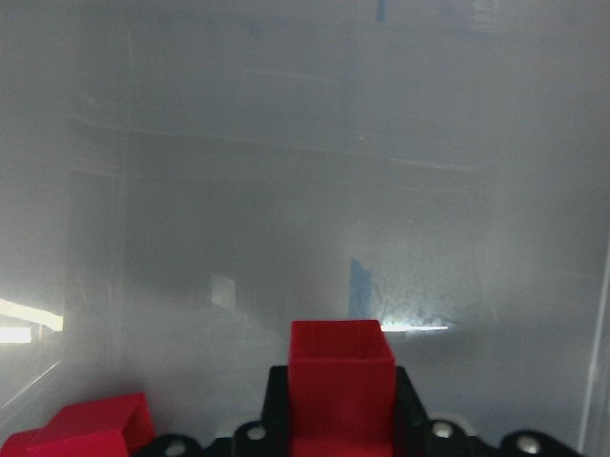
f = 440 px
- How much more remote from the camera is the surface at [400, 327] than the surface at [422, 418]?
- 0.087 m.
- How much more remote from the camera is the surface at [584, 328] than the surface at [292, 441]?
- 0.083 m.
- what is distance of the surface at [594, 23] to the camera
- 0.199 m.
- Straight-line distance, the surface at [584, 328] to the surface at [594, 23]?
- 0.143 m.
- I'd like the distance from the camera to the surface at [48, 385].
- 0.197 m.
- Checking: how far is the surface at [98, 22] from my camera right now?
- 0.184 m.
